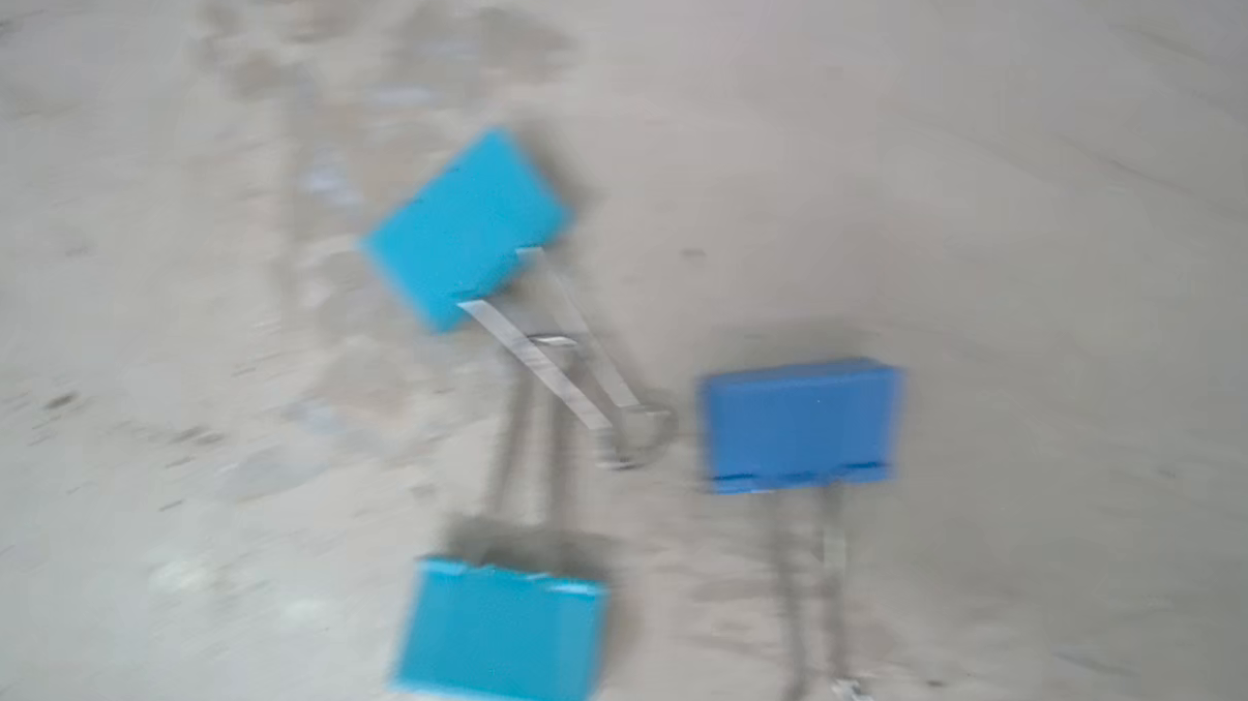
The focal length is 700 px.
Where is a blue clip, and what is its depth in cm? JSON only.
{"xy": [801, 424], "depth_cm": 19.3}
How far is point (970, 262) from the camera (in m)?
0.215
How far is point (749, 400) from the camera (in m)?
0.191
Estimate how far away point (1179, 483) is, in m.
0.201
